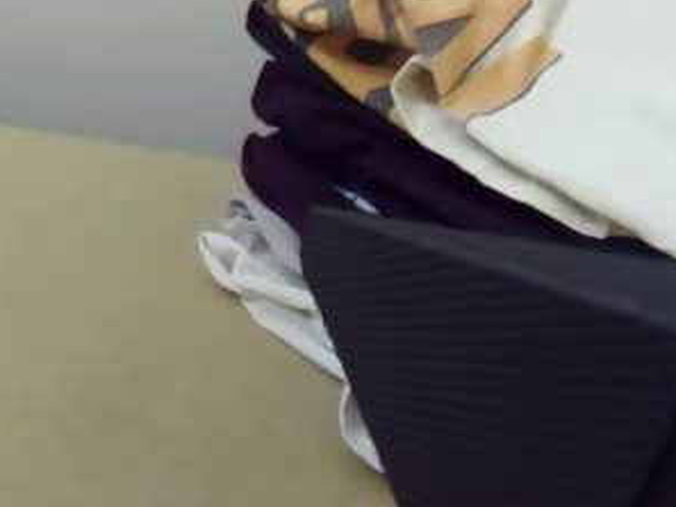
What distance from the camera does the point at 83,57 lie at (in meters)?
0.662

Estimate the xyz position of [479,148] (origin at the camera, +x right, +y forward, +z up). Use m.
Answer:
(0.054, 0.295, 0.037)

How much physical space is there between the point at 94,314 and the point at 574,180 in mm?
227

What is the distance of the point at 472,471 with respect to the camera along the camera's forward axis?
0.269 feet

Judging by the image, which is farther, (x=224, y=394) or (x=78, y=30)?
(x=78, y=30)

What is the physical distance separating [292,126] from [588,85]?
147mm

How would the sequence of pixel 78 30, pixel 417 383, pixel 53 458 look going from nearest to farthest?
pixel 417 383 < pixel 53 458 < pixel 78 30

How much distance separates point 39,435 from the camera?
0.926 ft

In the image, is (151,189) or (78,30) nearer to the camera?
(151,189)

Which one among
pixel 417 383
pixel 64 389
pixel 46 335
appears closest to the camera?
pixel 417 383

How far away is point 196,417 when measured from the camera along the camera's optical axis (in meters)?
0.314

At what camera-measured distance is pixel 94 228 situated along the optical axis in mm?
443

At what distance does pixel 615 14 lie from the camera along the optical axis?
31.5 cm

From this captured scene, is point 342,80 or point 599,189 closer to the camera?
point 599,189

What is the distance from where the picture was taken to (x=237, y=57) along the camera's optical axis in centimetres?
66.5

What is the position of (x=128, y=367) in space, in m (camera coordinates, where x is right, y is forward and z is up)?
(-0.088, 0.334, -0.051)

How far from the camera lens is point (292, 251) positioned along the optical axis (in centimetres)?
38.0

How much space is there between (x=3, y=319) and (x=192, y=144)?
14.99 inches

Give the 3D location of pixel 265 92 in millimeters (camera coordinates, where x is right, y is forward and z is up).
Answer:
(-37, 389, 81)

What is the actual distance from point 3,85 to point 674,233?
62.9cm

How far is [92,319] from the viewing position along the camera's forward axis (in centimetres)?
35.9

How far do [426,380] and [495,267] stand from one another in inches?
0.73

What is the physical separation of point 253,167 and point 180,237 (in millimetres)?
85
